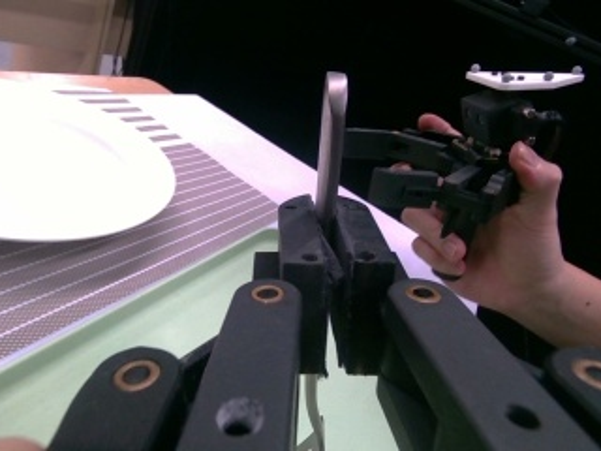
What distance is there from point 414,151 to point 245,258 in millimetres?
162

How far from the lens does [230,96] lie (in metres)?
1.27

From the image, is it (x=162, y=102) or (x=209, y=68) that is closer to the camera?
(x=162, y=102)

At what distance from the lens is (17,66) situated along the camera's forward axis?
169.2 centimetres

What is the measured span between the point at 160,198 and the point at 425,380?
0.27 meters

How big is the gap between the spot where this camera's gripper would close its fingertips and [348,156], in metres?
0.26

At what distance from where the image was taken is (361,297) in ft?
0.27

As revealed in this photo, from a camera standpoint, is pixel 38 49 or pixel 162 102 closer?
pixel 162 102

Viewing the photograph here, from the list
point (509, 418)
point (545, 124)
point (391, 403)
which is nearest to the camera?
point (509, 418)

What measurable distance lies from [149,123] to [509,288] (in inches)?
16.47

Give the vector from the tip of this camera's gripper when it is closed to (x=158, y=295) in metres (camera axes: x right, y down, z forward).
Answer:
(-0.093, 0.043, 0.141)

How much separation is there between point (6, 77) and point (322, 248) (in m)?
0.53

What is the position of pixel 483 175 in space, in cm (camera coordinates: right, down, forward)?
(12.3, -3.4, 28.2)

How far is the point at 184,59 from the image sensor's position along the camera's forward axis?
1.34 m

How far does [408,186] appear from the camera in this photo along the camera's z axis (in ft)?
0.85

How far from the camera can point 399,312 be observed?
2.79 inches

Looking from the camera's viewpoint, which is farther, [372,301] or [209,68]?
[209,68]

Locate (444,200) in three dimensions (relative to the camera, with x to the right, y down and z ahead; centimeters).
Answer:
(8.9, -1.6, 26.0)

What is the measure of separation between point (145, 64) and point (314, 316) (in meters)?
1.59

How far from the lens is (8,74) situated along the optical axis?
0.46 meters

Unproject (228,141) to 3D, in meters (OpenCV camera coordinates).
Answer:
(-0.097, -0.112, 0.542)

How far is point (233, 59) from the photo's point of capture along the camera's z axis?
4.065 ft

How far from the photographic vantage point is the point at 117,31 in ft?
5.79

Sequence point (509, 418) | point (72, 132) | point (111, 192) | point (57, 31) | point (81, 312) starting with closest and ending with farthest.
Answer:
point (509, 418)
point (81, 312)
point (111, 192)
point (72, 132)
point (57, 31)

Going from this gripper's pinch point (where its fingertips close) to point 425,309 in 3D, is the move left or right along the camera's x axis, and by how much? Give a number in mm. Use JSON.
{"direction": "right", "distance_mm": 18}

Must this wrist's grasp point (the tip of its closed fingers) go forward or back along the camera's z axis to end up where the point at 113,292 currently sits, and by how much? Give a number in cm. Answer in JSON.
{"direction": "forward", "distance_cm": 13.8}
